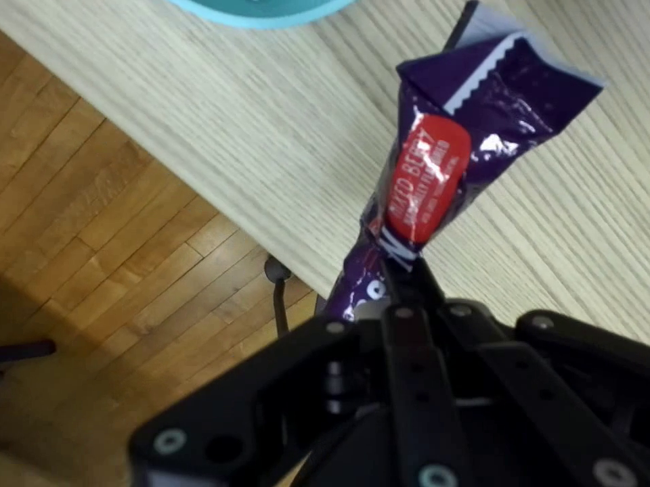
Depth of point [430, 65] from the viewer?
12.6 centimetres
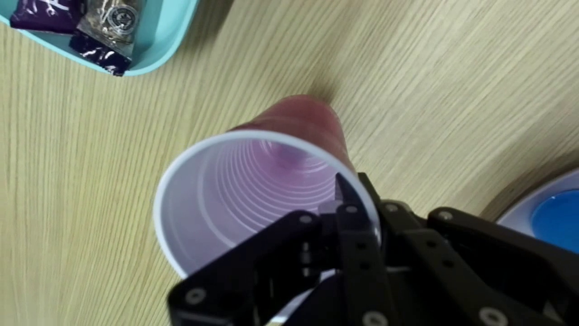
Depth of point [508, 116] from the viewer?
24.6 centimetres
